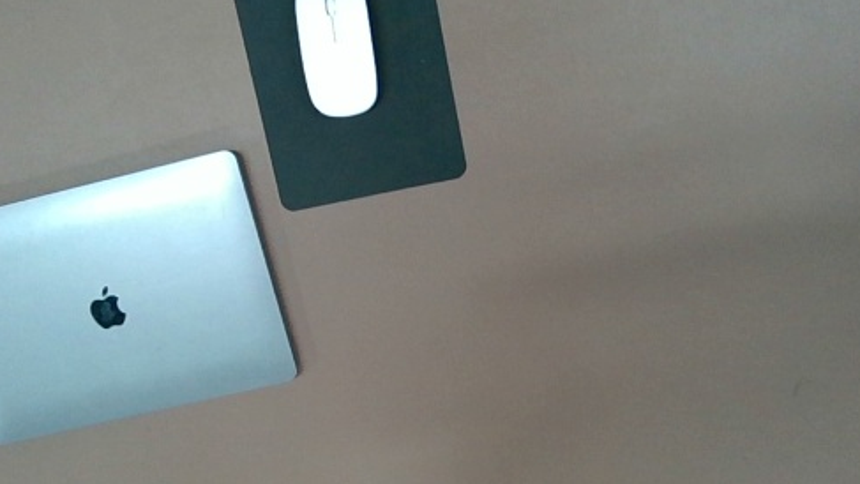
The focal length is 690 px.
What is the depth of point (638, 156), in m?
0.591
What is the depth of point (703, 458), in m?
0.647
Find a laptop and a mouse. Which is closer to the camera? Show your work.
Laptop: at (113, 299), depth ~ 60.9 cm
Mouse: at (332, 18), depth ~ 55.1 cm
Compare the depths: 55.1 < 60.9
Answer: mouse
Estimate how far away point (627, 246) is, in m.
0.607
